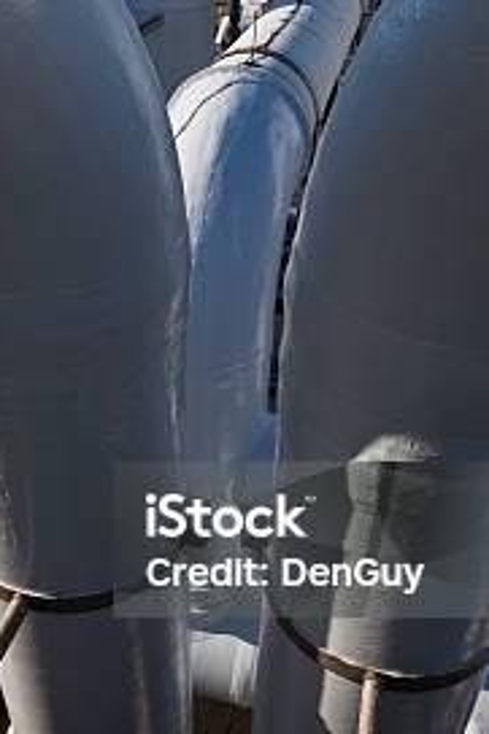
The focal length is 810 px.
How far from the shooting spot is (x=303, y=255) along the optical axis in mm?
1332

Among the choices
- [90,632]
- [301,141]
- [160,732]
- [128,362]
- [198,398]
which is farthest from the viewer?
[301,141]

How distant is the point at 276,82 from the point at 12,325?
3446 millimetres

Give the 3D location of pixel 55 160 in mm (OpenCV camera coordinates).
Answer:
(-263, -288, 1101)

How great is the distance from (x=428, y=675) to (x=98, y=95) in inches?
53.8

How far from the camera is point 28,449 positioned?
1.46 meters

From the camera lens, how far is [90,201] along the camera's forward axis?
1163 millimetres

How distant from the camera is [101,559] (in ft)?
5.57

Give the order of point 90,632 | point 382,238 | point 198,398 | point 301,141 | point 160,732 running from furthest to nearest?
point 301,141 → point 198,398 → point 160,732 → point 90,632 → point 382,238

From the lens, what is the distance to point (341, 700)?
1889mm

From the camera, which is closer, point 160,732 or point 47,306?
point 47,306

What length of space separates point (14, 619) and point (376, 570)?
736mm

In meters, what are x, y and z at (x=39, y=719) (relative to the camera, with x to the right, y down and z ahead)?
(-0.48, 0.81, 2.02)

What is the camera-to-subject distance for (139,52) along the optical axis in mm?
1246

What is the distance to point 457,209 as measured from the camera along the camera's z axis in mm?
1049

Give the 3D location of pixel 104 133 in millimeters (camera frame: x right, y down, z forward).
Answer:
(-203, -337, 1136)

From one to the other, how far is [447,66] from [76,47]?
0.50m

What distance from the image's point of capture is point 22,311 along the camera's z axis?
1258mm

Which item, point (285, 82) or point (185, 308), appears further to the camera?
point (285, 82)

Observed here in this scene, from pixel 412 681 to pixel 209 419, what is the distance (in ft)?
6.14

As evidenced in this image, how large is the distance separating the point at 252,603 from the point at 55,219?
10.5 feet

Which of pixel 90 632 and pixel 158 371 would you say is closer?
pixel 158 371

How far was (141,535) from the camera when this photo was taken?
1.72 meters
